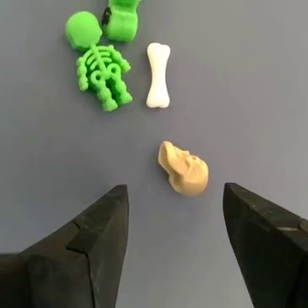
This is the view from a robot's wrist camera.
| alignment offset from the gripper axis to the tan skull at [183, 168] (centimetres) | right: 0.4, up: 1.2 |
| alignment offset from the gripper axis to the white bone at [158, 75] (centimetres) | left: 0.6, up: 4.7 |
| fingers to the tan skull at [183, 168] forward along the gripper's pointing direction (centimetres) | 0.5 |
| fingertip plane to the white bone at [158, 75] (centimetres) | 1.7 |
